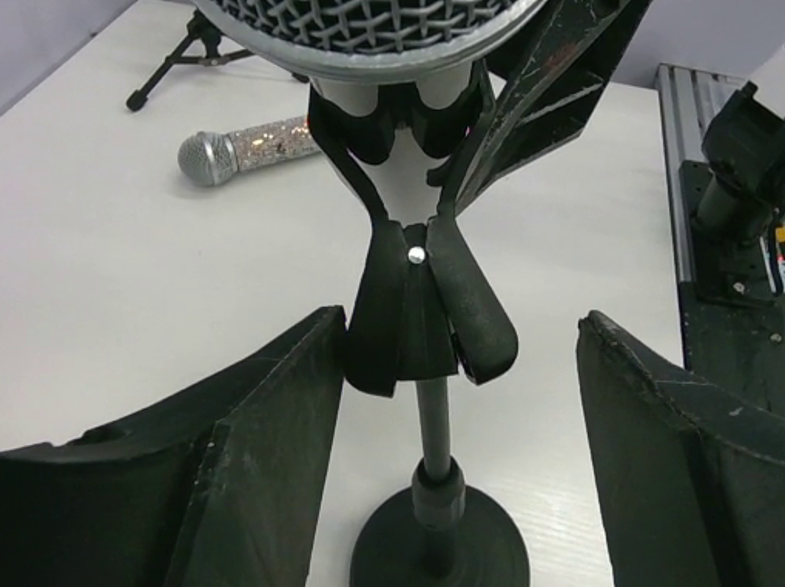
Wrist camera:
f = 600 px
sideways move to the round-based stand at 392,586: left 3.7 centimeters
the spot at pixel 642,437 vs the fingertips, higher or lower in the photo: lower
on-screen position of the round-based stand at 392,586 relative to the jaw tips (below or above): below
